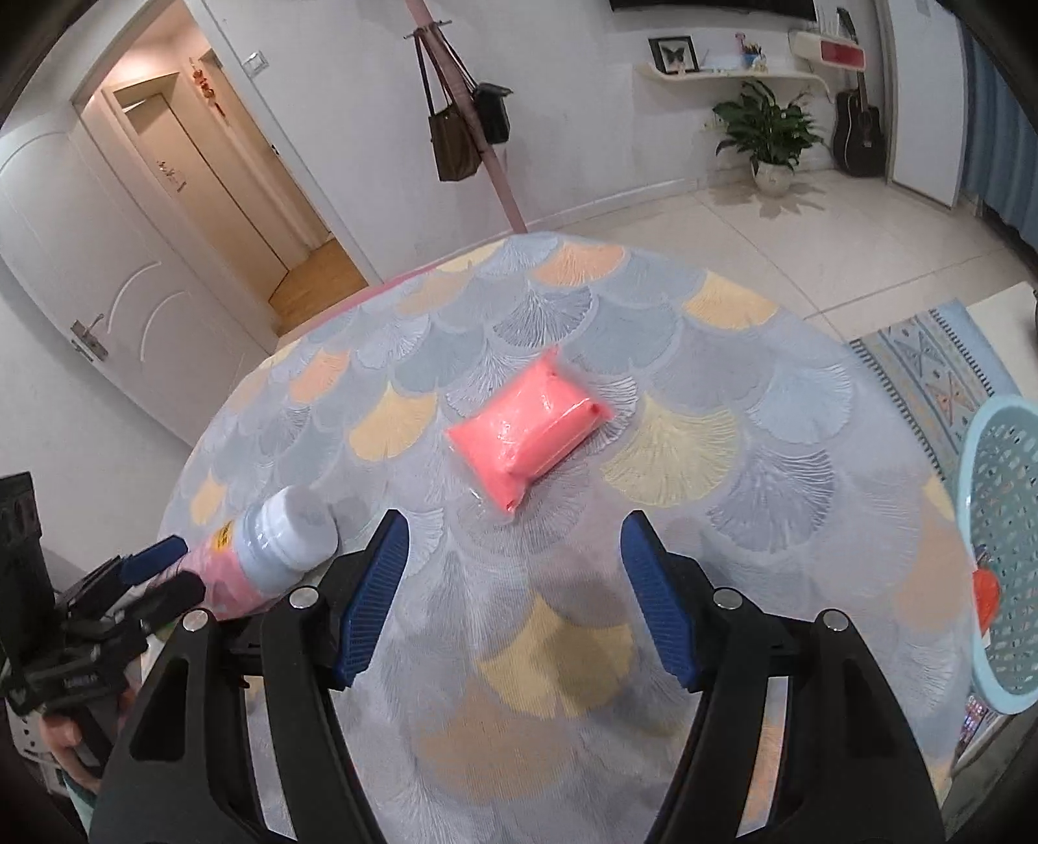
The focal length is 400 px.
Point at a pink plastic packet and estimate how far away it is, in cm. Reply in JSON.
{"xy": [529, 431], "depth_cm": 15.6}
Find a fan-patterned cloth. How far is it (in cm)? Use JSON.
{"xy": [682, 454], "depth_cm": 14.8}
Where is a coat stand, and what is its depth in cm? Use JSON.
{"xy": [476, 130], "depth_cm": 99.0}
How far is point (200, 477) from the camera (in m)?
0.26
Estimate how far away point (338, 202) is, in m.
1.30
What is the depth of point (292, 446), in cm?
23.3
